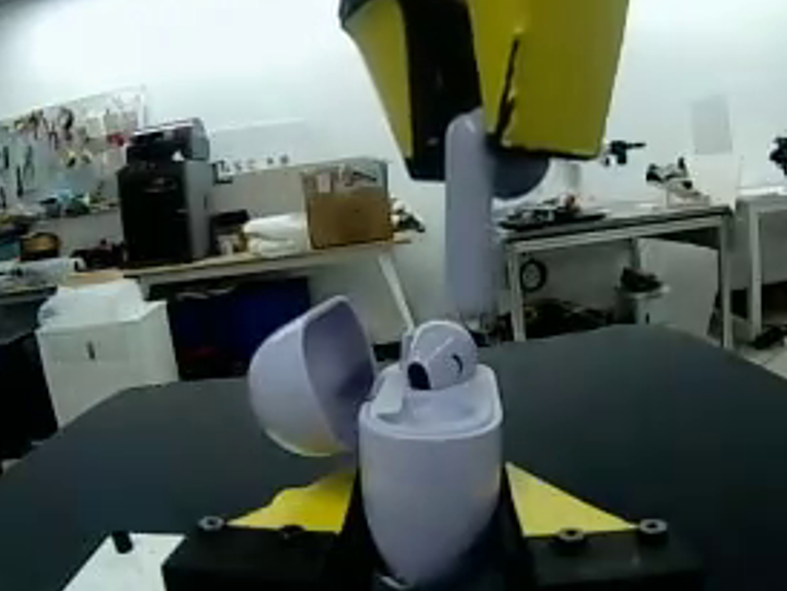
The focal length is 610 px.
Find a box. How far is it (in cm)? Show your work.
Position in the image: (346, 196)
Opposite edges: (305, 209), (388, 197)
Size in the image = sqrt((388 - 305)^2 + (209 - 197)^2) = 84 px
True size: about 34.3 cm
Depth = focal length * true size / size in the image = 610 * 34.3 / 84 = 249.1 cm
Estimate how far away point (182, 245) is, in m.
2.59
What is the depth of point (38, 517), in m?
0.34
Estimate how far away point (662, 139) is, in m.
3.12
